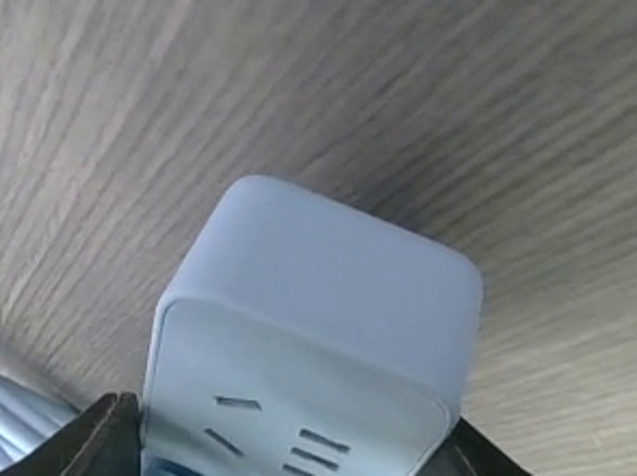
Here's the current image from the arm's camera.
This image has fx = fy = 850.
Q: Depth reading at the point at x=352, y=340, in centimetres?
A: About 11cm.
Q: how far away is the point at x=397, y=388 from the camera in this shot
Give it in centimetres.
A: About 11cm.
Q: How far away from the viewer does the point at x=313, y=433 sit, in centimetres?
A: About 13cm.
